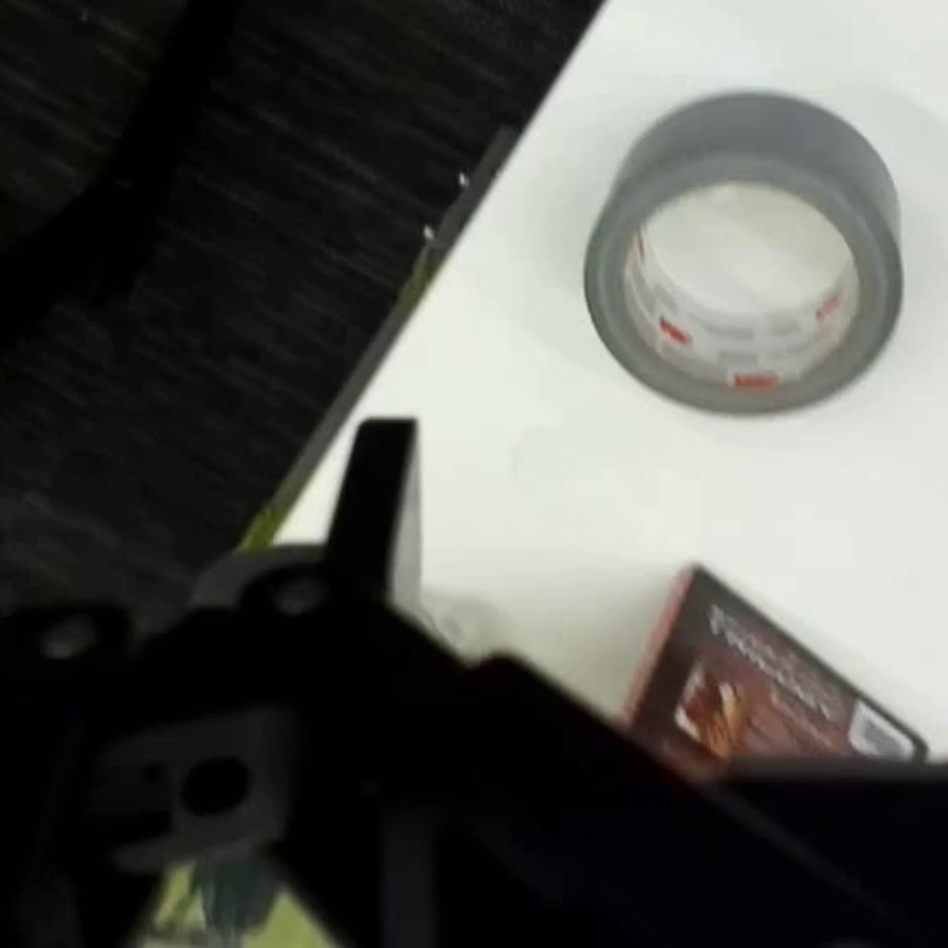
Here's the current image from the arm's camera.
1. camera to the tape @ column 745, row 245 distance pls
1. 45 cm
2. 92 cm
1. 45 cm
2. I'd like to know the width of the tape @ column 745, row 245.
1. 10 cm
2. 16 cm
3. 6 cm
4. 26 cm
1. 10 cm
